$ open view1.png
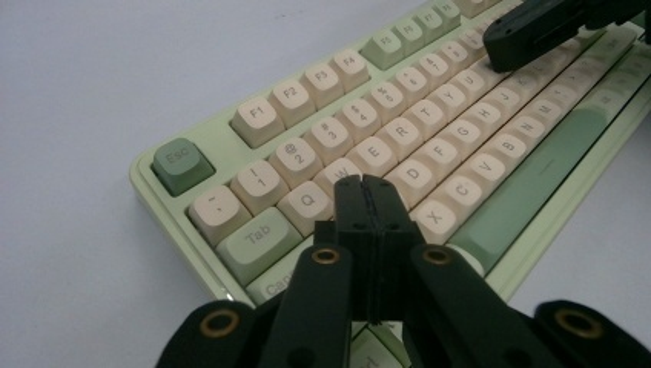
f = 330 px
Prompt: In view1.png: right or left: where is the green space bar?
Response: right

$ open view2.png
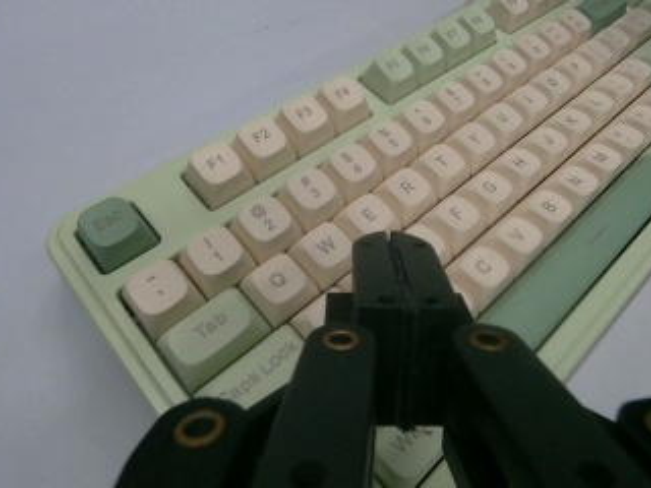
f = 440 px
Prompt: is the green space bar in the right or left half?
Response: right

